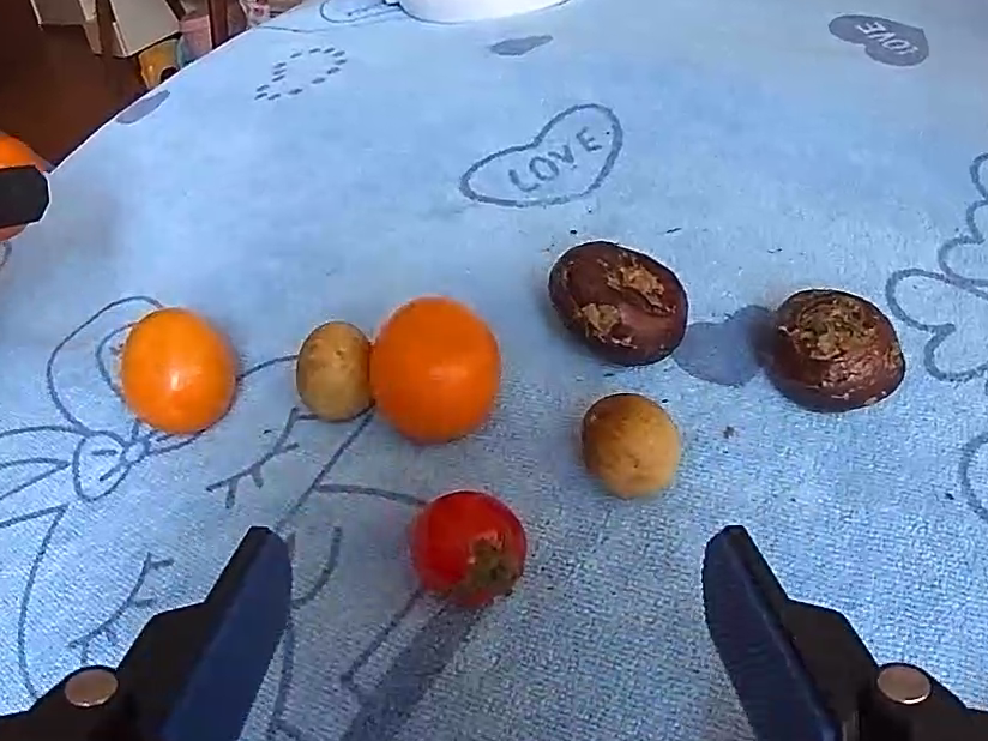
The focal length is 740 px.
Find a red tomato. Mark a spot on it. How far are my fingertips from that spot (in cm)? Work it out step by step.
Where the fingertips would meet: at (497, 554), depth ≈ 12.9 cm
Red tomato: at (469, 542), depth ≈ 16.0 cm
Forward = object depth − fingertip depth = 16.0 − 12.9 = 3.1 cm
Right of the fingertips ≈ -0.6 cm
Down from the fingertips ≈ 0.6 cm
Total distance = √(forward² + right² + down²) = √(3.1² + (-0.6)² + 0.6²) = 3.2 cm
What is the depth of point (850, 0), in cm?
40.3
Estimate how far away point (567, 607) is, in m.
0.166
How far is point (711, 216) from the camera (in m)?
0.261
